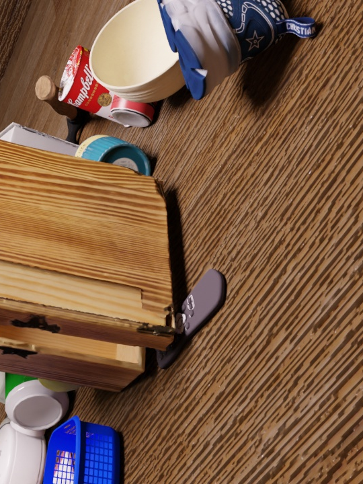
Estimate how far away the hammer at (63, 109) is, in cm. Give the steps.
Edge pixels: (35, 84), (82, 129)
Physical span across the view ≈ 11.4 cm
Span in pixels = sqrt((82 - 35)^2 + (129 - 84)^2) = 65 px
Focal length ≈ 620 px
Depth = focal length * physical span / span in pixels = 620 * 11.4 / 65 = 108.7 cm
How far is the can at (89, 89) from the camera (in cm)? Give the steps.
Edge pixels: (58, 96), (119, 122)
Physical span across the view ≈ 10.1 cm
Span in pixels = sqrt((119 - 58)^2 + (122 - 96)^2) = 66 px
Depth = focal length * physical span / span in pixels = 620 * 10.1 / 66 = 94.9 cm
